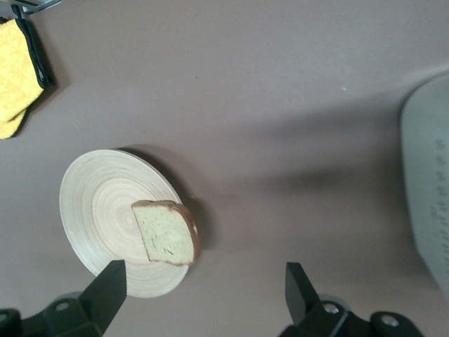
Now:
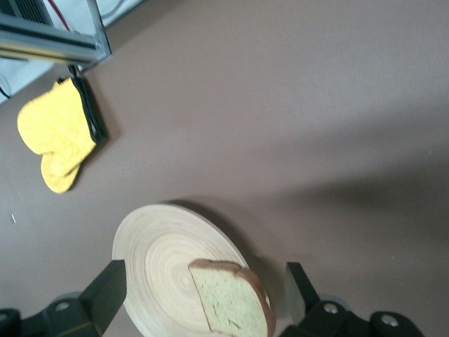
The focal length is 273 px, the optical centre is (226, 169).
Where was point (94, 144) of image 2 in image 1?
[41, 89]
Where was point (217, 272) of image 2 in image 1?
[155, 208]
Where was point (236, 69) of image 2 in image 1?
[181, 30]
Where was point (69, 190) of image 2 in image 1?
[13, 136]
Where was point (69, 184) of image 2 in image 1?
[14, 129]
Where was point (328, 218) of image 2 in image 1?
[249, 165]
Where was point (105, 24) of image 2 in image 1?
out of view
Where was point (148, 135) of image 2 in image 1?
[97, 86]
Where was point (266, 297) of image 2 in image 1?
[194, 226]
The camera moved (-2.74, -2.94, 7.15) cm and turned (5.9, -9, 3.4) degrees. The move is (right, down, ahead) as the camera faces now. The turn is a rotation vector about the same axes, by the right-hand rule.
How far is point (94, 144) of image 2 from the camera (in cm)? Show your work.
In image 1: (41, 89)
Lens distortion: small
With the camera's turn undone = (41, 89) rotated by (-5.9, 9, -3.4) degrees = (98, 133)
Parallax in y = 133 − 144 = -11 px
Pixels from centre = 133 − 169 = -36 px
Depth = (focal length × move down − pixels from centre × move ahead) / parallax = (273 × (-2.94) − (-36) × 7.15) / (-11) = (-802.62 − (-257.4)) / (-11) = -545.22 / (-11) = 49.6 cm
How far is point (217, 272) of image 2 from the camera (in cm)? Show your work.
In image 1: (155, 208)
Lens distortion: small
With the camera's turn undone = (155, 208) rotated by (-5.9, 9, -3.4) degrees = (202, 239)
Parallax in y = 239 − 272 = -33 px
Pixels from centre = 239 − 169 = 70 px
Depth = (focal length × move down − pixels from centre × move ahead) / parallax = (273 × (-2.94) − 70 × 7.15) / (-33) = (-802.62 − 500.5) / (-33) = -1303.12 / (-33) = 39.5 cm
